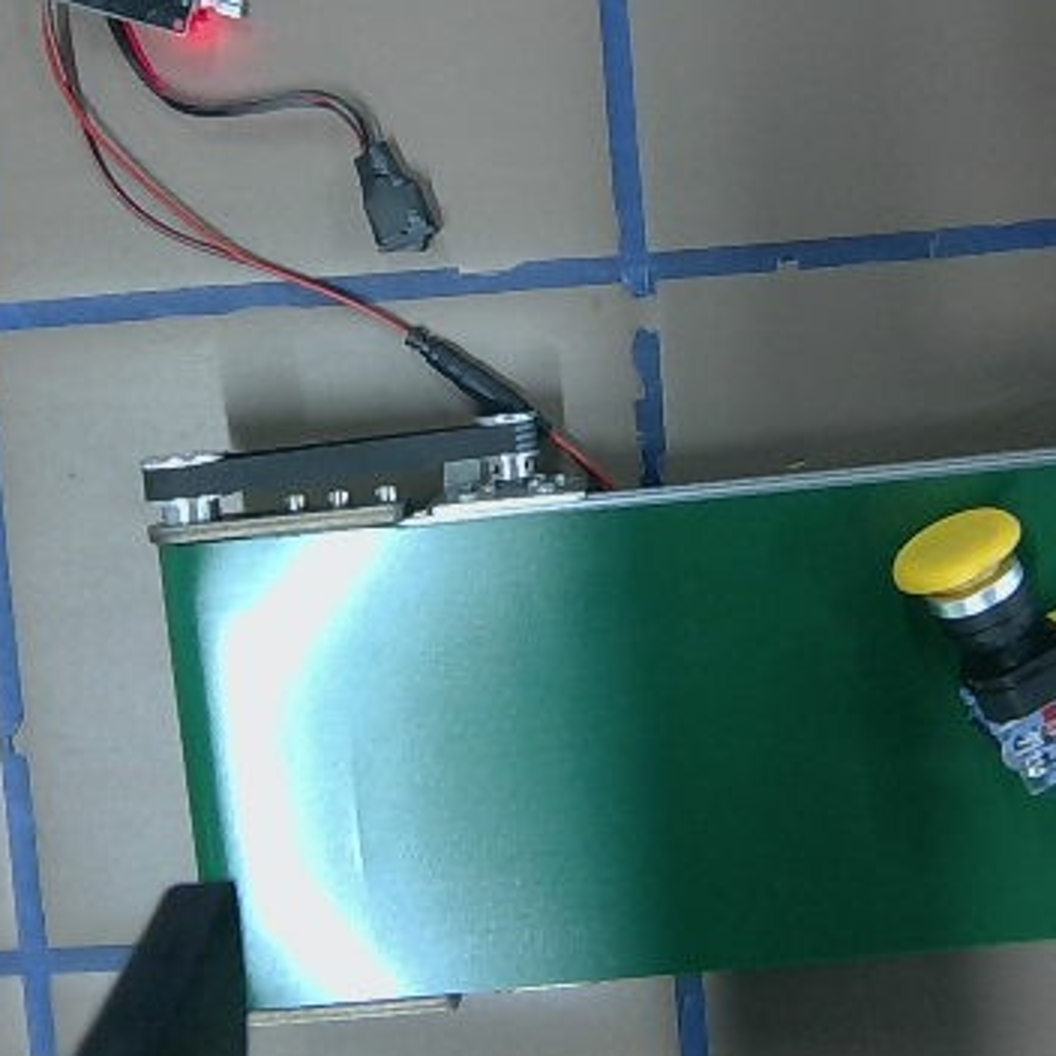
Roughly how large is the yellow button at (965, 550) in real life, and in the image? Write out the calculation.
True span ≈ 3.9 cm
Edges: (899, 584), (1017, 525)
Apparent span = √((1017 - 899)² + (584 - 525)²) = 132 px
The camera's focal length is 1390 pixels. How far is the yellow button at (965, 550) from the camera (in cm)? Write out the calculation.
Depth = focal length · true span / apparent span = 1390 · 3.9 / 132 = 41.1 cm
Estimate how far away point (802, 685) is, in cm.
42.6
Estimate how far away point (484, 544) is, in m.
0.426
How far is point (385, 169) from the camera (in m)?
0.481
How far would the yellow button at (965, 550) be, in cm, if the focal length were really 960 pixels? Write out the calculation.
Depth = focal length · true span / apparent span = 960 · 3.9 / 132 = 28.4 cm
